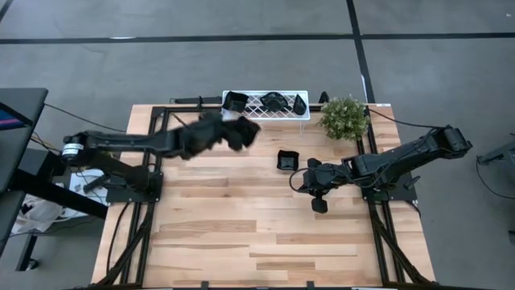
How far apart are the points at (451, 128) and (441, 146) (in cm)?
5.6
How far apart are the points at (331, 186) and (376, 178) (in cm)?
20.5
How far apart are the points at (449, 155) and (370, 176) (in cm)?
20.6
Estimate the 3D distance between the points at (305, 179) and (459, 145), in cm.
42.9
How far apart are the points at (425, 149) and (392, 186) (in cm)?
26.8
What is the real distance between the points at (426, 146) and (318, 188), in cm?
31.5
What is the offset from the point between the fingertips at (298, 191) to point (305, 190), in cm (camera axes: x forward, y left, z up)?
-3.7, -1.6, 1.0
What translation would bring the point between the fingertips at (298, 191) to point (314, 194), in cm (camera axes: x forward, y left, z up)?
-7.2, -4.0, 0.2
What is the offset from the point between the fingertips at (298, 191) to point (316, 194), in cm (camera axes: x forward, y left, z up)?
-8.4, -4.5, 0.5
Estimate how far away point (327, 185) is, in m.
0.82
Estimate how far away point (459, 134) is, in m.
0.70
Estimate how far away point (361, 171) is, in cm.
74.8
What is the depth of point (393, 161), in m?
0.72
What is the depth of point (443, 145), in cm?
71.7
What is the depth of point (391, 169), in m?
0.88
